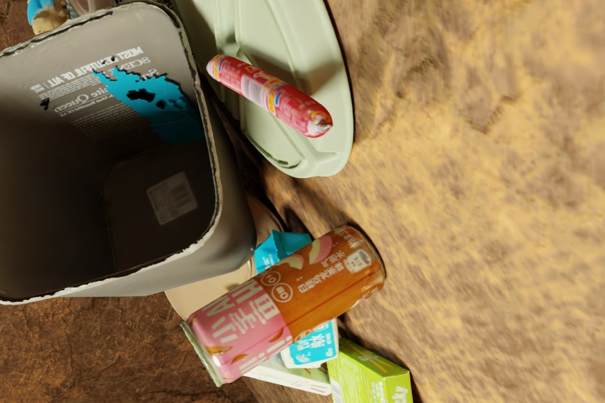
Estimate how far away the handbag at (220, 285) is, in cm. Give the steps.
Endpoints: (270, 209), (180, 317)
Physical size ≈ 16.2 cm
Size in pixels = √((270 − 180)² + (317 − 209)²) = 141 px
Focal length ≈ 640 px
Depth = focal length × physical size ÷ size in pixels = 640 × 16.2 ÷ 141 = 73.5 cm
